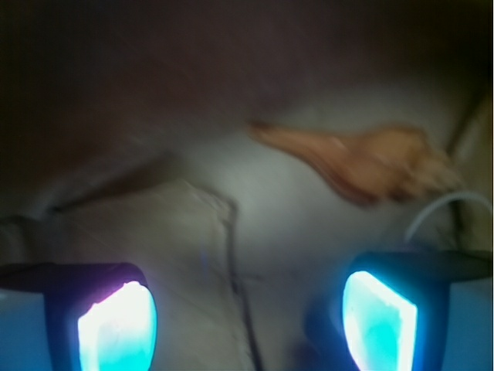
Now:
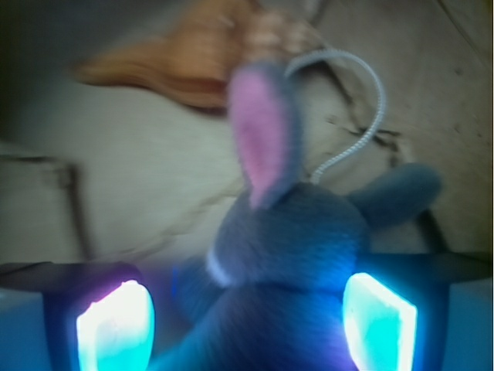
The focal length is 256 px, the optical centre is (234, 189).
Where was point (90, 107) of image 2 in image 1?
[254, 160]
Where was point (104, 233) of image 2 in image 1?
[242, 259]
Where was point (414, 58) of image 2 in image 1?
out of view
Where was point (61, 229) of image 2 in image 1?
[208, 246]
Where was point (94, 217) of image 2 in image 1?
[237, 245]
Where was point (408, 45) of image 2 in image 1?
out of view
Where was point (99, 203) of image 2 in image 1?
[244, 236]
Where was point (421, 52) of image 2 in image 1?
out of view
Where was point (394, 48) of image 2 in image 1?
out of view
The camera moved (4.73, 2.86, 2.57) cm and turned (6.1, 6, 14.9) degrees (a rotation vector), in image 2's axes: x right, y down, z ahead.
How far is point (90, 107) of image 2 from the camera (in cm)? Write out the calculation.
In image 1: (254, 160)
Lens distortion: small
With the camera's turn undone = (254, 160) rotated by (-6.1, -6, -14.9) degrees = (223, 186)
Shift in x = 223 − 90 = 133 px
Pixels from centre = 223 − 234 = -11 px
Depth = (focal length × move right − pixels from centre × move ahead) ÷ shift = (256 × 4.73 − (-11) × 2.57) ÷ 133 = (1210.88 − (-28.27)) ÷ 133 = 1239.15 ÷ 133 = 9.3 cm
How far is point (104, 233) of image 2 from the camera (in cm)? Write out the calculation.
In image 1: (242, 259)
Lens distortion: small
With the camera's turn undone = (242, 259) rotated by (-6.1, -6, -14.9) degrees = (237, 288)
Shift in x = 237 − 104 = 133 px
Pixels from centre = 237 − 234 = 3 px
Depth = (focal length × move right − pixels from centre × move ahead) ÷ shift = (256 × 4.73 − 3 × 2.57) ÷ 133 = (1210.88 − 7.71) ÷ 133 = 1203.17 ÷ 133 = 9.0 cm
